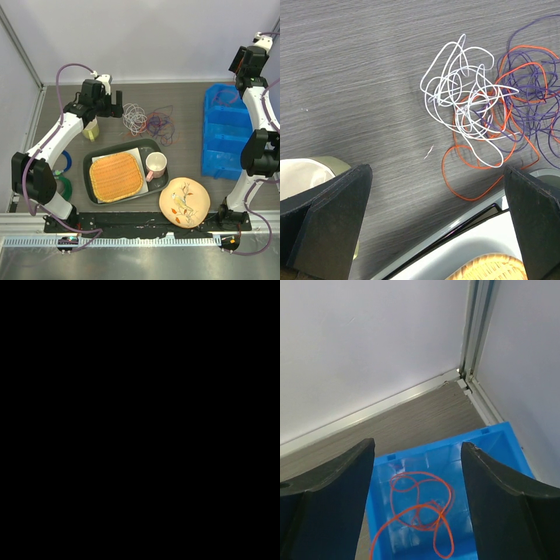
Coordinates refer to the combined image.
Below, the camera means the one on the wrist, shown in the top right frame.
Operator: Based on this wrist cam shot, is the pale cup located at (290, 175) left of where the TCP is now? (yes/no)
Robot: yes
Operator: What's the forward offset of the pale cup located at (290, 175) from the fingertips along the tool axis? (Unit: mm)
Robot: about 43 mm
